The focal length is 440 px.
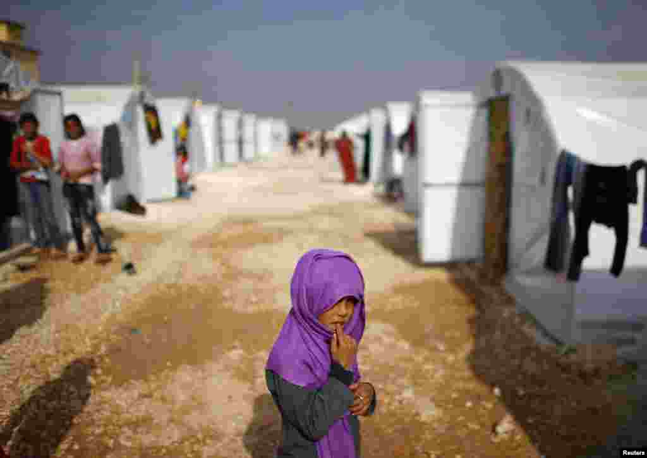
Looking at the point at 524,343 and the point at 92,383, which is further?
the point at 524,343

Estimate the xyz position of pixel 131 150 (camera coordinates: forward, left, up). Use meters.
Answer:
(10.74, 4.69, 1.92)

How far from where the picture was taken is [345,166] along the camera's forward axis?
18.0 meters

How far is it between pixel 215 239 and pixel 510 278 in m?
5.21

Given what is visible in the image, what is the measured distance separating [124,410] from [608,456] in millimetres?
3275

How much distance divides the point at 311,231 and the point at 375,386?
554cm

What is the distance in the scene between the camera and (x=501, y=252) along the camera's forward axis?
574 cm

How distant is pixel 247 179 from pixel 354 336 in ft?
59.5

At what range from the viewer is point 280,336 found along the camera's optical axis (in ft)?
5.30

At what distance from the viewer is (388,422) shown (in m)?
3.18

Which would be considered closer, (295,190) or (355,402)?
(355,402)

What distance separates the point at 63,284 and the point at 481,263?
563cm

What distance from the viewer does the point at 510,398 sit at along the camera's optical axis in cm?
348

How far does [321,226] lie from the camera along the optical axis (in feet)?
31.5

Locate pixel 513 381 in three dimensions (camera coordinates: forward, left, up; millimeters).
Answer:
(3723, -1604, -1284)

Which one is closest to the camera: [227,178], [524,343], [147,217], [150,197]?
[524,343]

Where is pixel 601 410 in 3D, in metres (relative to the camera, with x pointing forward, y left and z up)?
(3.27, -2.06, -1.35)

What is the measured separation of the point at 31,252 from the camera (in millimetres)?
6297

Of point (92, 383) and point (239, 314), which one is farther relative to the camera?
point (239, 314)

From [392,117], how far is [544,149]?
32.7 feet

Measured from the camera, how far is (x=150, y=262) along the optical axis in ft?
21.5

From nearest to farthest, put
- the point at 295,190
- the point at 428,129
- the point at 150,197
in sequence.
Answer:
the point at 428,129 < the point at 150,197 < the point at 295,190

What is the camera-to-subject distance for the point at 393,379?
12.2ft
